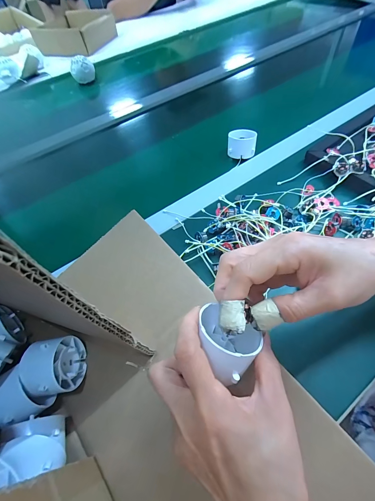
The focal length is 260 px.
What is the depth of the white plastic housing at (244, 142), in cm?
46.5
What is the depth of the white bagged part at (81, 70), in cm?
70.1
